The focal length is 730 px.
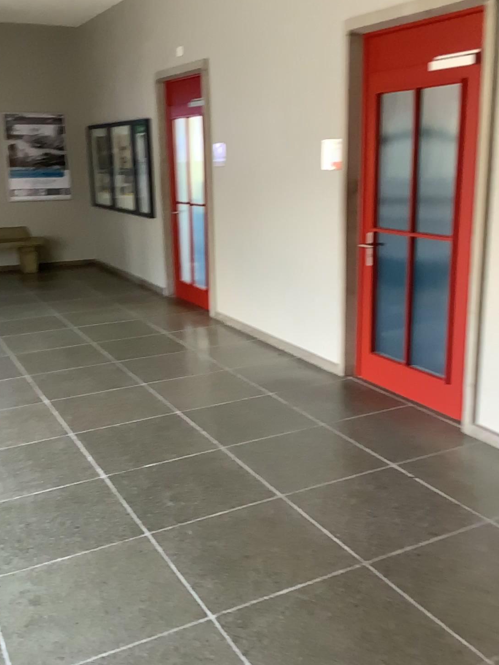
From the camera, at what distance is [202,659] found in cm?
242

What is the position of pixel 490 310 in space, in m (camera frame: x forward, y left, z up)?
(3.99, -1.33, 0.12)

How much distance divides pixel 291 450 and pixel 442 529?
1.10 meters

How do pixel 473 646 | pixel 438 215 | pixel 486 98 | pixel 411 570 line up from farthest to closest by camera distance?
pixel 438 215 > pixel 486 98 > pixel 411 570 > pixel 473 646

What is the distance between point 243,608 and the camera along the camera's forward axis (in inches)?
105

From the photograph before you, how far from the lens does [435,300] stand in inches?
180

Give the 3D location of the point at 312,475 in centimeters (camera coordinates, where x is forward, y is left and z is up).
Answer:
(375, -32, -74)

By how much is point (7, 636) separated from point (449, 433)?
264 centimetres

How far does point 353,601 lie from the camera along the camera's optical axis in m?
2.70

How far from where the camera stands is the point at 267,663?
239cm

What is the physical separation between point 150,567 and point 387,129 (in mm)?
3113

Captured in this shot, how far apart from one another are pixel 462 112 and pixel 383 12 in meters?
0.85

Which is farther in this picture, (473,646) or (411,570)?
(411,570)

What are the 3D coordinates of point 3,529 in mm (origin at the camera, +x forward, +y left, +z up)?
(3263, 1092, -878)

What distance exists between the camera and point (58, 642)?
252cm

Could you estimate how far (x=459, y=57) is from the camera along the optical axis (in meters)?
4.08

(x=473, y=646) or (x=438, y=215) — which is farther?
(x=438, y=215)

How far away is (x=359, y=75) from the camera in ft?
15.3

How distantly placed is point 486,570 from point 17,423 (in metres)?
2.93

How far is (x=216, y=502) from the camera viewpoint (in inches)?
137

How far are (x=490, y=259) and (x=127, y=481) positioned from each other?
227 cm

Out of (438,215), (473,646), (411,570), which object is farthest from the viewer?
(438,215)
